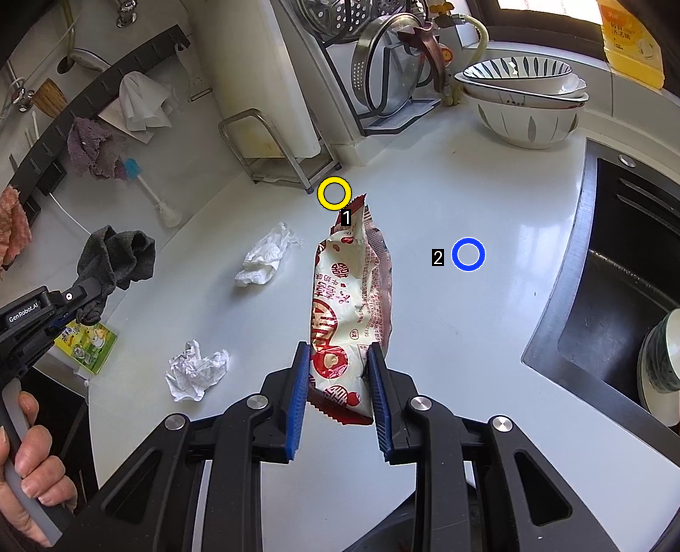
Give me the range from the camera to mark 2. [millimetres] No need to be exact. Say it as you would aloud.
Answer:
Two hundred forty-one millimetres
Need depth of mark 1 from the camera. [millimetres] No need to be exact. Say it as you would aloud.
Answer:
Four hundred two millimetres
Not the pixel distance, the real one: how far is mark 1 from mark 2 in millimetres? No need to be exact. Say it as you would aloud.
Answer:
Two hundred thirty-four millimetres
